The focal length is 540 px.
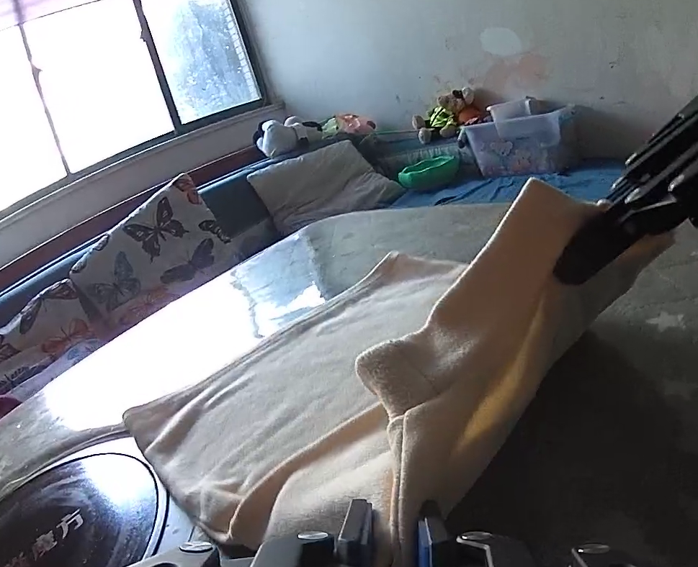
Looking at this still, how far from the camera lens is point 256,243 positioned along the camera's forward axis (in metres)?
2.318

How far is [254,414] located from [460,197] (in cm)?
184.8

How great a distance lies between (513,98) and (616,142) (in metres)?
0.512

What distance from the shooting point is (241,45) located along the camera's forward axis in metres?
3.263

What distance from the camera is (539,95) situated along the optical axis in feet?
7.201

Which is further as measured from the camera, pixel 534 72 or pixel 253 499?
pixel 534 72

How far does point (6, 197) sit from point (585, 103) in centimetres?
278.7

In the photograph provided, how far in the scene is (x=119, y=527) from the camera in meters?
0.278

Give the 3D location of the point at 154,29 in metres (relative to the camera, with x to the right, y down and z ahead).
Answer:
(-1.181, -1.583, 2.850)

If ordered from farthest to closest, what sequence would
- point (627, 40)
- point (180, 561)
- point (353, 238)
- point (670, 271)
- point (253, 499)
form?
point (627, 40), point (353, 238), point (670, 271), point (253, 499), point (180, 561)

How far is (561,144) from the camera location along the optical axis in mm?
1994

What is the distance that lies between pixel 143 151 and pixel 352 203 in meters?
1.270

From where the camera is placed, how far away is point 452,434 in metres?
0.168

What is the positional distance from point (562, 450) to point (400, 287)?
25.3cm

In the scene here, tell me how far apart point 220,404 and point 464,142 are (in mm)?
2181

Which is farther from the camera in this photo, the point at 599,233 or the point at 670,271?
the point at 670,271

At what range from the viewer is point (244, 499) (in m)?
0.229

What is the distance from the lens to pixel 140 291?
1875mm

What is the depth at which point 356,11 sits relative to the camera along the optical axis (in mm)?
2639

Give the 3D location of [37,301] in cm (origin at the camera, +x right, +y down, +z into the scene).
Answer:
(-109.7, 1.5, 166.4)

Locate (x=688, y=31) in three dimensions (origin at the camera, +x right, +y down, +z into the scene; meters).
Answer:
(1.247, -1.049, 1.595)

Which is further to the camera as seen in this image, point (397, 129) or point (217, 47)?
point (217, 47)

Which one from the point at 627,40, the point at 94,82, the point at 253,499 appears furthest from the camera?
the point at 94,82
